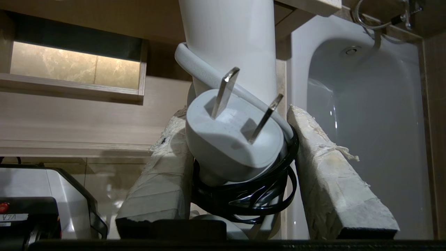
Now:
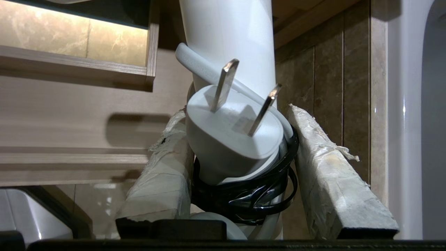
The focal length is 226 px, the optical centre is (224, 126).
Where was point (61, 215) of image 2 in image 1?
[79, 189]
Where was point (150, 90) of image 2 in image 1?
[141, 104]
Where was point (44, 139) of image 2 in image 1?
[70, 137]
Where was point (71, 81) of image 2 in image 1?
[88, 98]
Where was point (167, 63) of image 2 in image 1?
[153, 86]
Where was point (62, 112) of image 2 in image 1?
[82, 119]
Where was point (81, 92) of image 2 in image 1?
[94, 106]
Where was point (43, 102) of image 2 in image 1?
[70, 112]
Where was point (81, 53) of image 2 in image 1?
[90, 77]
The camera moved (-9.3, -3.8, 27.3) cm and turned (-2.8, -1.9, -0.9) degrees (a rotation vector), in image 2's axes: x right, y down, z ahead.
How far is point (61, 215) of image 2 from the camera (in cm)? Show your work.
In image 1: (79, 189)
Lens distortion: small
With the camera's turn undone = (79, 189) rotated by (2.8, 1.9, 0.9) degrees = (90, 174)
Disparity in y = 174 − 215 = -41 px
Pixels from centre = 174 − 126 = 48 px
Depth = (focal length × move down − pixels from centre × move ahead) ÷ disparity = (226 × (-3.8) − 48 × 27.3) ÷ (-41) = (-858.8 − 1310.4) ÷ (-41) = -2169.2 ÷ (-41) = 52.9 cm
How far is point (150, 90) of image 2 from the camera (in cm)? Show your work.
In image 1: (141, 104)
Lens distortion: small
With the camera's turn undone = (141, 104) rotated by (2.8, 1.9, 0.9) degrees = (149, 92)
Disparity in y = 92 − 90 = 2 px, too small to triangulate
Depth ≈ 57.7 cm
